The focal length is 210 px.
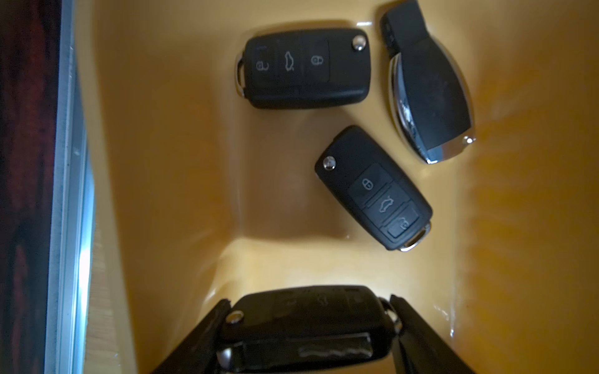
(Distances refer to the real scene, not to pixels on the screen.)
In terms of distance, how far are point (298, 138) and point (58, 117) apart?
0.151m

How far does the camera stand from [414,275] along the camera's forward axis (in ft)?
0.425

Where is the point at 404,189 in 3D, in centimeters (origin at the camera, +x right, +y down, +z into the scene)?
(4.9, 0.0, 10.6)

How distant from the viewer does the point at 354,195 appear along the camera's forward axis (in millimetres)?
108

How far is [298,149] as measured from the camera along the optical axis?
0.398 ft

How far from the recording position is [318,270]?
0.423ft

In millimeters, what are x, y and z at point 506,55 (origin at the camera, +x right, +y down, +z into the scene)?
(93, -59, 98)

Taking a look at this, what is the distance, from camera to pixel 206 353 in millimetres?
66

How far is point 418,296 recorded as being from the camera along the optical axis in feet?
0.429

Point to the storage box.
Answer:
(168, 168)

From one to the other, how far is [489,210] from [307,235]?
0.100 metres

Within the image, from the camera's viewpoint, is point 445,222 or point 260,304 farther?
point 445,222

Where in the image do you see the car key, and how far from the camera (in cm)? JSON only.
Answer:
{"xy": [304, 321], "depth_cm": 6.4}

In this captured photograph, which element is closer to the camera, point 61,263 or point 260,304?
point 260,304

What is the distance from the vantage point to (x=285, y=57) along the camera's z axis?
0.346ft

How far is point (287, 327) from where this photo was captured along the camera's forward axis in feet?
0.206

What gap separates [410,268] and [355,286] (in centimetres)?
7.0

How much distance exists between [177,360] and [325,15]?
15.3 centimetres
